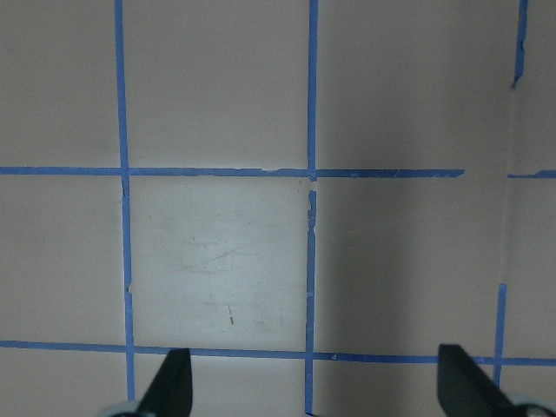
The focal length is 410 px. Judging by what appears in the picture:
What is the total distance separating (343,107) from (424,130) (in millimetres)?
101

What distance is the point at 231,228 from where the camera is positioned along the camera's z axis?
20.16 inches

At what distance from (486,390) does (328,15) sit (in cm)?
45.6

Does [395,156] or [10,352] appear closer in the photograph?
[395,156]

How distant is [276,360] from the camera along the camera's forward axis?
52.7 cm

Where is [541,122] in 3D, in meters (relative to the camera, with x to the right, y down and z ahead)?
(0.302, -0.101, 0.477)

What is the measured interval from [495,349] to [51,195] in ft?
1.958

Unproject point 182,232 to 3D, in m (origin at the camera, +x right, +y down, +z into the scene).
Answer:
(-0.130, 0.032, 0.516)

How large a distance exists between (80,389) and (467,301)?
52.3 centimetres

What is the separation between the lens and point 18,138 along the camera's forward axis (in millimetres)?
514

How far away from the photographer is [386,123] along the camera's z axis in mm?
487

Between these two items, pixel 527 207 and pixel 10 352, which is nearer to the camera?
pixel 527 207

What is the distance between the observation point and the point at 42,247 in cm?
52.8

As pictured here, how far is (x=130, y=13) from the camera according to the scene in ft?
1.597

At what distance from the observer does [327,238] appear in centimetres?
50.7

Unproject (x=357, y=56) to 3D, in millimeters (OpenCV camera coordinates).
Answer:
(86, -178, 480)

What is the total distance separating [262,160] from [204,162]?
0.238 ft

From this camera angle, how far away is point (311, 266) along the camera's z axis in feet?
1.679

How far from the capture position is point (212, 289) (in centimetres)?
52.2

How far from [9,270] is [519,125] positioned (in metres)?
0.668
